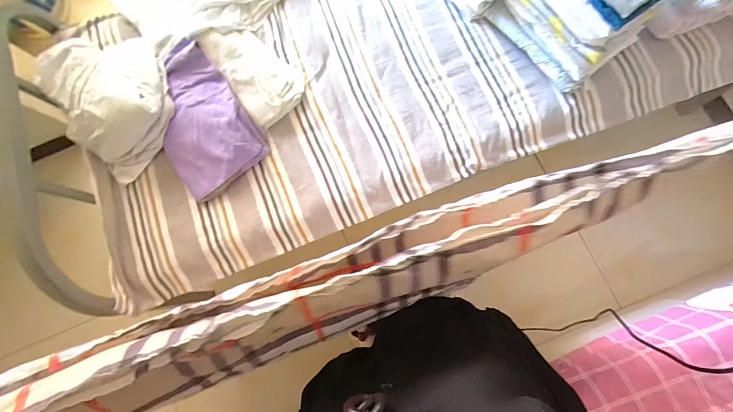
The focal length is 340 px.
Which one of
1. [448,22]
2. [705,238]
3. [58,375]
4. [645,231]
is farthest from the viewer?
[645,231]

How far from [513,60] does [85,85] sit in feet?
3.634

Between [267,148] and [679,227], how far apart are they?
1556mm

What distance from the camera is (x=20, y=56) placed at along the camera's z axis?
3.903 ft

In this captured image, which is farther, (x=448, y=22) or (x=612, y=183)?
(x=448, y=22)

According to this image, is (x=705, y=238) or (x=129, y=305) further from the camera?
(x=705, y=238)

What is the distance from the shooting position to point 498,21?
0.920m

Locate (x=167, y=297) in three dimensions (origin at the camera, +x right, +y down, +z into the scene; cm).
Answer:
(-52.3, 23.9, 90.3)

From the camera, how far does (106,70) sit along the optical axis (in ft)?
2.837

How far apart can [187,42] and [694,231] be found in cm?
183.5

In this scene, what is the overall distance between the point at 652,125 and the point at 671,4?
2.174 feet

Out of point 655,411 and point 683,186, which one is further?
point 683,186

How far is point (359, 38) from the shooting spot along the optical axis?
97.4cm

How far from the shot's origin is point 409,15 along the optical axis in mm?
969

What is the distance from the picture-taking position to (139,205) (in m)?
0.918

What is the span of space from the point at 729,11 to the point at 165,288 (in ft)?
5.188

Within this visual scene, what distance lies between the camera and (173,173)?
0.939m

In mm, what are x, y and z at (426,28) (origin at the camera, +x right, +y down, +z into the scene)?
(169, -499, 965)

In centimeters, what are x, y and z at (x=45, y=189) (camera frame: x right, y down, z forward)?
(-73.9, -3.7, 79.1)

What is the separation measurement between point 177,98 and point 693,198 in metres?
1.812

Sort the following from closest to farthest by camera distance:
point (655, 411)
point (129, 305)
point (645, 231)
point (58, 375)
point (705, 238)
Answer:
point (58, 375) < point (655, 411) < point (129, 305) < point (705, 238) < point (645, 231)

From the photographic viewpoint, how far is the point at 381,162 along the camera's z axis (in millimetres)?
910

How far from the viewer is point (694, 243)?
1.294m
